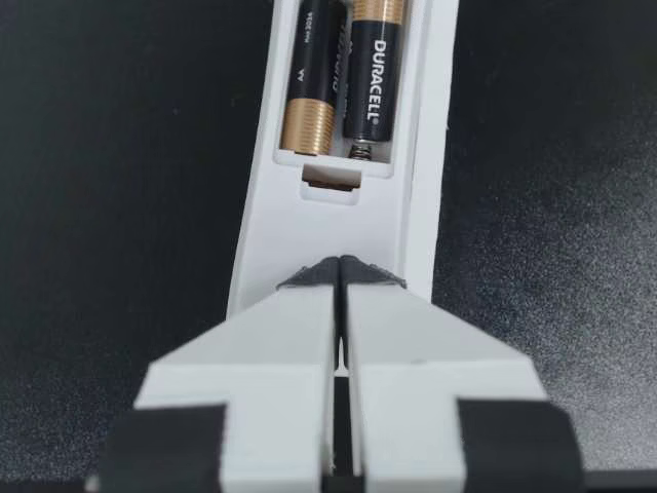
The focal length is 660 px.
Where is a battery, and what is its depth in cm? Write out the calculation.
Pixel: (320, 40)
Endpoints: (291, 73), (338, 79)
Apparent size = √((338 − 291)² + (79 − 73)²) = 47 px
Physical size ≈ 1.4 cm
Depth = focal length × physical size ÷ apparent size = 660 × 1.4 ÷ 47 = 19.7 cm
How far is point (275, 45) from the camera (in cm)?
18.7
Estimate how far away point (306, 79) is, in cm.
18.3
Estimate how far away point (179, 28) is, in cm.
21.1
